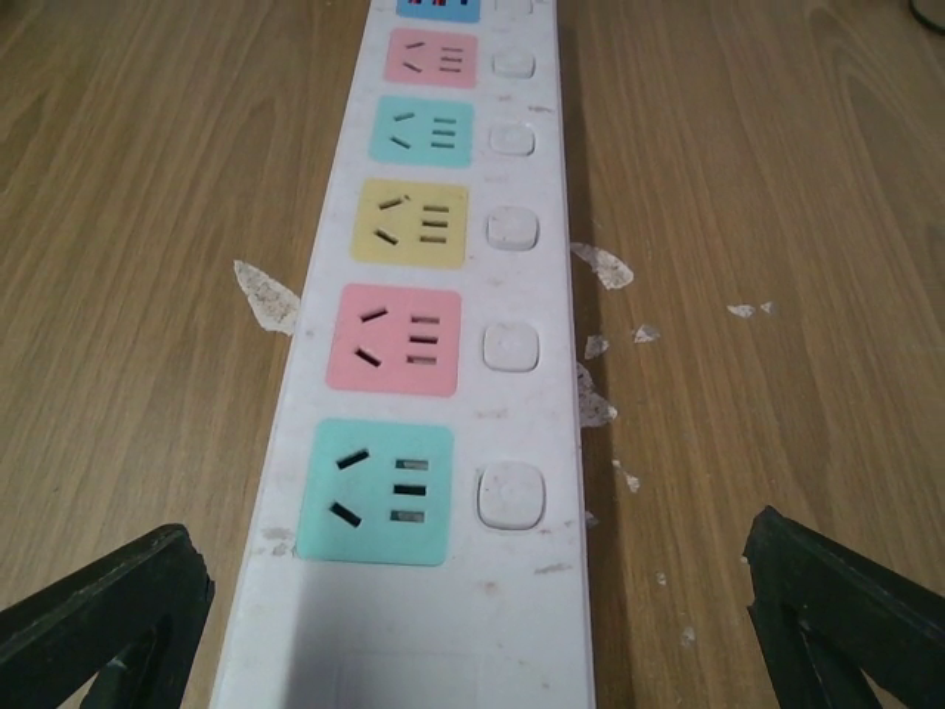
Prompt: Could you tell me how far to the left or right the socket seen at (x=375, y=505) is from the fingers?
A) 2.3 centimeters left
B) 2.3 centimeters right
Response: A

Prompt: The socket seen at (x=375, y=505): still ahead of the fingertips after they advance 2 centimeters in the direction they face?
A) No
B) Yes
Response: B

